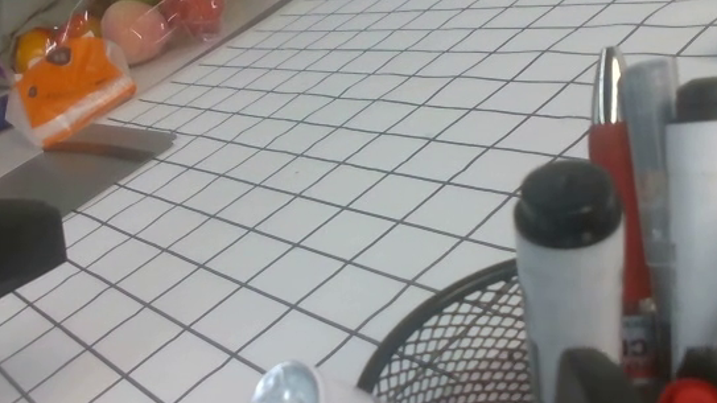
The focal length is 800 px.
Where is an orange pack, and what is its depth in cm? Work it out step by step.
Position in the image: (79, 81)
Opposite edges: (13, 125), (120, 54)
Size in the image = √((120 - 13)² + (125 - 54)²) = 128 px
Real size ≈ 13.1 cm
Distance = focal length · real size / size in the image = 800 · 13.1 / 128 = 81.9 cm
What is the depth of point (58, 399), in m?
0.403
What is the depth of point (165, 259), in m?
0.497
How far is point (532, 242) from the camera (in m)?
0.115
